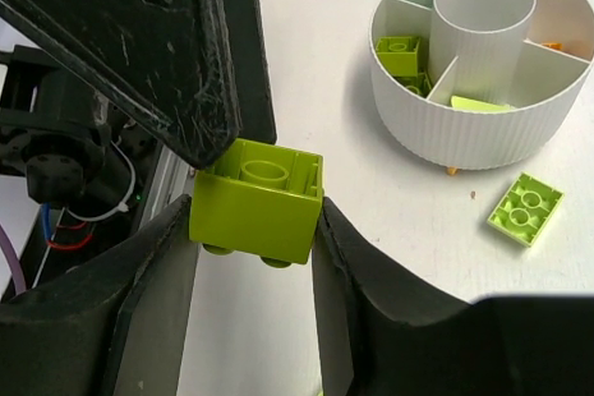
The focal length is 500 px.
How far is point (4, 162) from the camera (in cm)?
32.6
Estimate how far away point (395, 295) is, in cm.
7.8
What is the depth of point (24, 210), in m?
0.451
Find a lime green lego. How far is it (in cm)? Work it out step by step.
Location: (257, 202)
Edges: (194, 188), (319, 215)
Apparent span = √((319 - 194)² + (215 - 188)²) = 128 px
Real span ≈ 3.1 cm
Distance = focal length × real span / apparent span = 500 × 3.1 / 128 = 12.1 cm
